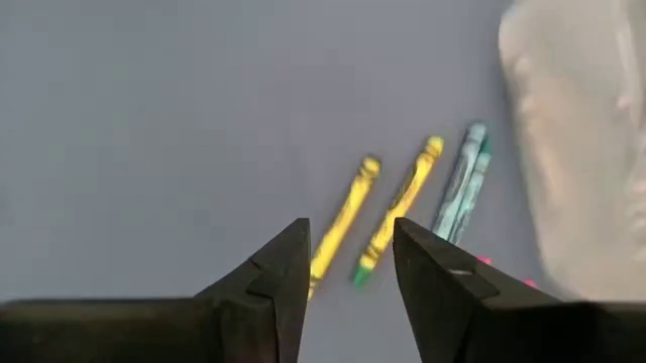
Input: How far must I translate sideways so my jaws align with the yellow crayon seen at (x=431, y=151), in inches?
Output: Estimate: 1.8 inches right.
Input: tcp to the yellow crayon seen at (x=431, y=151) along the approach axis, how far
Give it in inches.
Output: Something like 2.9 inches.
